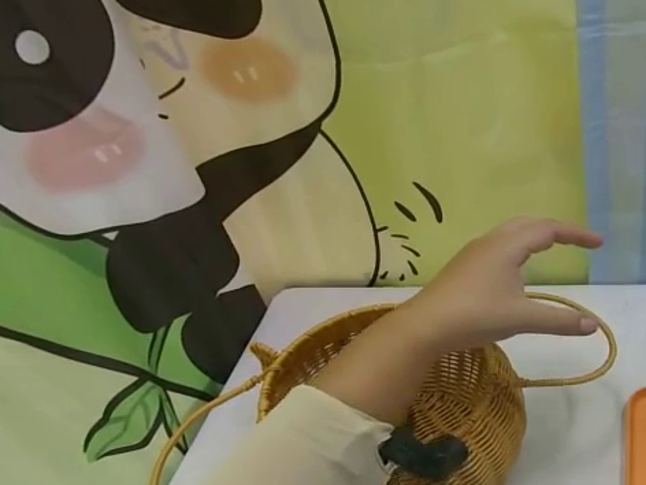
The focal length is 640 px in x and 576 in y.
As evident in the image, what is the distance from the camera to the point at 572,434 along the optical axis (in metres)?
0.56

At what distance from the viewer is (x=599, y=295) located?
0.71 meters

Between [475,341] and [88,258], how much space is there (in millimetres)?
423

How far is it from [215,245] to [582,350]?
43.8 cm

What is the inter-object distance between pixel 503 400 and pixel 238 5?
18.55 inches

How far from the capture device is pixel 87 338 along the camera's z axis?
2.167 feet

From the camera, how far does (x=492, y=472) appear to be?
468 mm

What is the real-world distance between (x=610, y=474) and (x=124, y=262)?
1.756 feet

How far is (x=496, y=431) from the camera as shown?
0.47 meters

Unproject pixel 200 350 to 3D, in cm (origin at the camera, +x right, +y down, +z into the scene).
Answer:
(-14.0, 13.9, 78.4)

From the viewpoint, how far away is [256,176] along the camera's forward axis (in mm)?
793

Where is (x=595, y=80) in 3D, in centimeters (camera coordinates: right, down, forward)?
(24.7, -16.8, 58.1)

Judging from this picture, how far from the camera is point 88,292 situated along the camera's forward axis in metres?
0.68

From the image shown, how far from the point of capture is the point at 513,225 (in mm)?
460

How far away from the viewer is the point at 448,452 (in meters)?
0.40

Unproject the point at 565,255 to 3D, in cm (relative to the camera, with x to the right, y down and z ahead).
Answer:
(28.8, 1.2, 74.4)

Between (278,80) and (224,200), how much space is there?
0.17 metres
